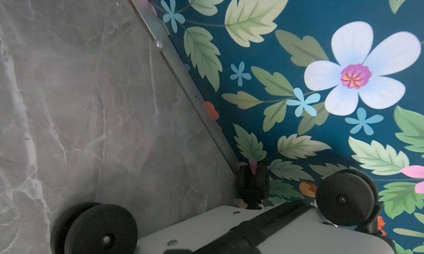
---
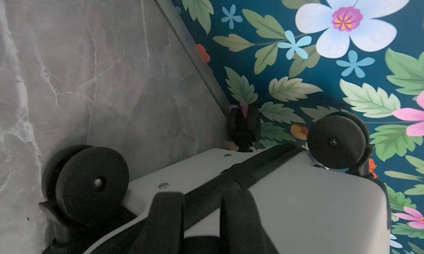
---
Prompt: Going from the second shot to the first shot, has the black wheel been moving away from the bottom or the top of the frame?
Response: the top

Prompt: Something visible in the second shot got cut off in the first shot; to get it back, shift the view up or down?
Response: down

